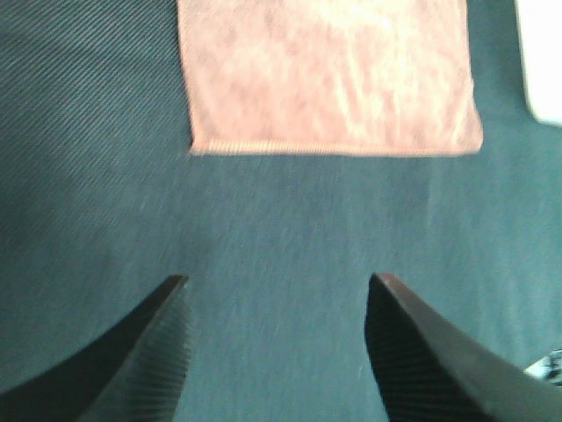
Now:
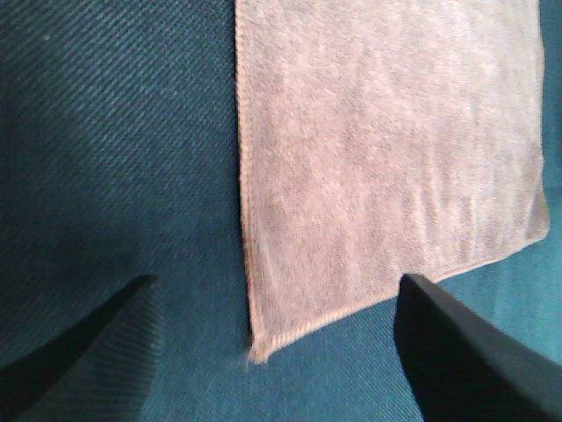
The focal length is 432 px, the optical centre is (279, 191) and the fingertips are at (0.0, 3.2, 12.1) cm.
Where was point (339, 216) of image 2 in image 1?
[264, 73]
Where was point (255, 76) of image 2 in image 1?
out of view
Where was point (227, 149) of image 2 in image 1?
[169, 4]
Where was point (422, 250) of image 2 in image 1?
[345, 121]
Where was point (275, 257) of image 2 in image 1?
[209, 87]
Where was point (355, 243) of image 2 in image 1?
[279, 97]
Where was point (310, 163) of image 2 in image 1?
[236, 29]
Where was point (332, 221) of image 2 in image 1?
[258, 75]
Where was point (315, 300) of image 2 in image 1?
[246, 127]
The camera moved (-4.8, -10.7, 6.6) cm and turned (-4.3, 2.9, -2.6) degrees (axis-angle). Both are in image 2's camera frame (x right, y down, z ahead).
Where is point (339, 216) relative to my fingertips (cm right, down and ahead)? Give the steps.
Match in image 1: (264, 73)
Lens distortion: small
With the camera's turn undone = (264, 73) rotated by (4.3, -2.9, 2.6) degrees = (248, 36)
Shift in y = 36 − 216 = -180 px
Pixels from centre = 36 − 191 = -155 px
Depth = (focal length × move down − pixels from centre × move ahead) / shift = (432 × (-10.7) − (-155) × 6.6) / (-180) = (-4622.4 − (-1023)) / (-180) = -3599.4 / (-180) = 20.0 cm
Right of the camera = (x − centre x) × depth / focal length = (339 − 279) × 20.0 / 432 = 2.8 cm
Down from the camera = (y − centre y) × depth / focal length = (216 − 191) × 20.0 / 432 = 1.2 cm
Offset = (right, down, depth) − fingertips = (2.8, 1.2, 20.0) − (0.0, 3.2, 12.1) = (2.8, -2.0, 7.9) cm
Is that point where the fingertips would close? no
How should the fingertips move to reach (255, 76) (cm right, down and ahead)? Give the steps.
Match in image 1: out of view, so can't triangulate
Depth ≈ 16.9 cm
Right of the camera = (x − centre x) × depth / focal length = (255 − 279) × 16.9 / 432 = -0.9 cm
Down from the camera = (y − centre y) × depth / focal length = (76 − 191) × 16.9 / 432 = -4.5 cm
Offset = (right, down, depth) − fingertips = (-0.9, -4.5, 16.9) − (0.0, 3.2, 12.1) = (-0.9, -7.7, 4.8) cm
Is that point where the fingertips would close? no
